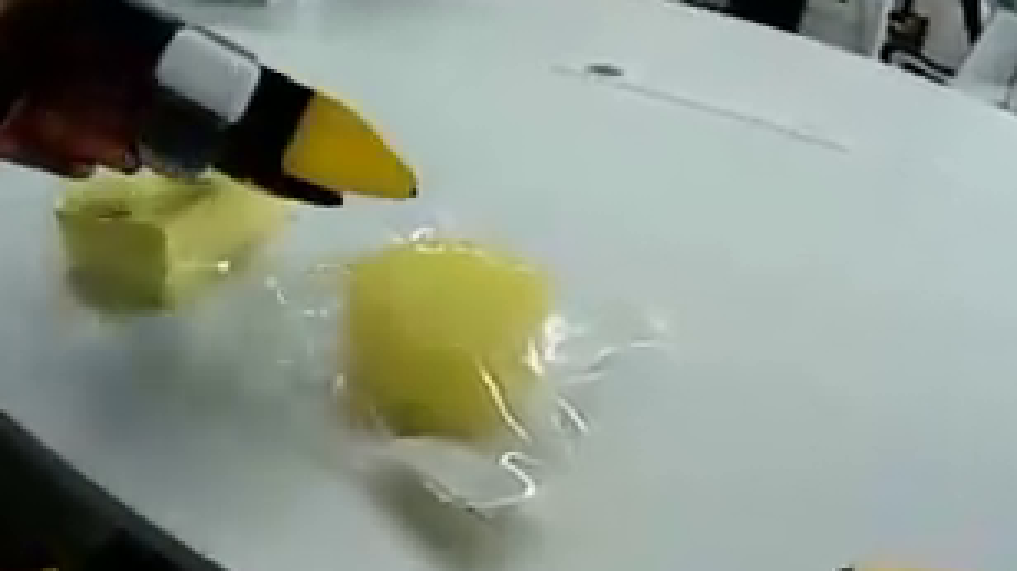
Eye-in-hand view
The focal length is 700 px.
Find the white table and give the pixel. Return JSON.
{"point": [896, 358]}
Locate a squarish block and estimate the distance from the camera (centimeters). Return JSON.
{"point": [153, 239], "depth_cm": 28.2}
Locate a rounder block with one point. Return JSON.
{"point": [450, 331]}
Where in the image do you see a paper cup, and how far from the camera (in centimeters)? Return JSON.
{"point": null, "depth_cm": null}
